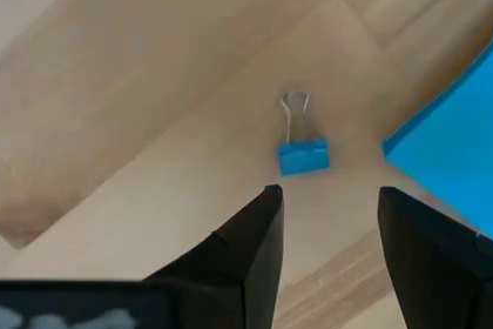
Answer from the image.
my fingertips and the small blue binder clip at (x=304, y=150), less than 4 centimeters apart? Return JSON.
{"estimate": true}
